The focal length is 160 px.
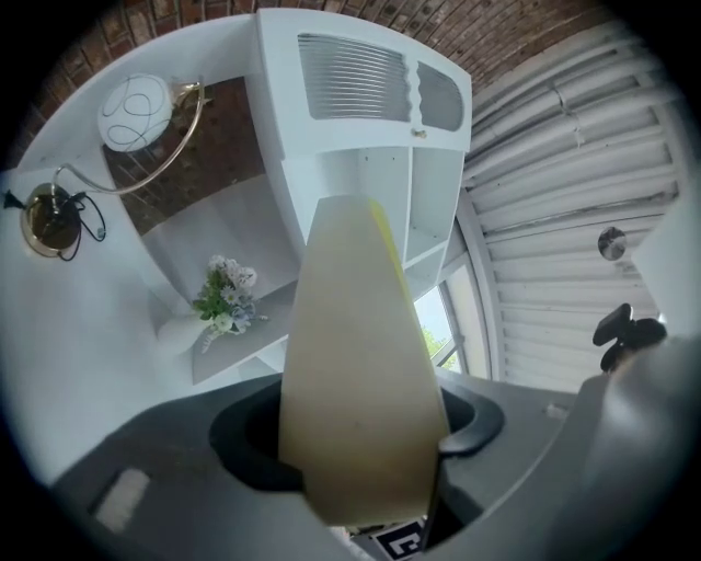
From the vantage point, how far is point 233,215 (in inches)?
28.53

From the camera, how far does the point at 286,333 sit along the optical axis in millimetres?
447

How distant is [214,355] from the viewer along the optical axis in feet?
1.295

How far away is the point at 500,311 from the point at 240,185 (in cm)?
246.5

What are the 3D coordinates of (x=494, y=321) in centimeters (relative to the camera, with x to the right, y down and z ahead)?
(145.4, 39.8, 139.8)

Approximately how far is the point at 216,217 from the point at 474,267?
2022 mm

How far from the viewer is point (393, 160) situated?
0.391 m

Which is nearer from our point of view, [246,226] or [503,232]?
[246,226]

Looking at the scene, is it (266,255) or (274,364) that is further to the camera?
(266,255)

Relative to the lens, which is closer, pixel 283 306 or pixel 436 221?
pixel 283 306

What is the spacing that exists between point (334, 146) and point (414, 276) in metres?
0.820

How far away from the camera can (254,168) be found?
0.685 m

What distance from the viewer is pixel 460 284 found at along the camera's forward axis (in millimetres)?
1519

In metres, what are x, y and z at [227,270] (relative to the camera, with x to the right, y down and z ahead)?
(-0.316, -0.033, 0.352)

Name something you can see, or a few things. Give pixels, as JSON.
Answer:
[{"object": "board", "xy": [356, 363]}]

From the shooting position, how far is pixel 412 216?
777 mm

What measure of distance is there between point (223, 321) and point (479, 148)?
156.2 cm

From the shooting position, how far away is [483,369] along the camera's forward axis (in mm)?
1604
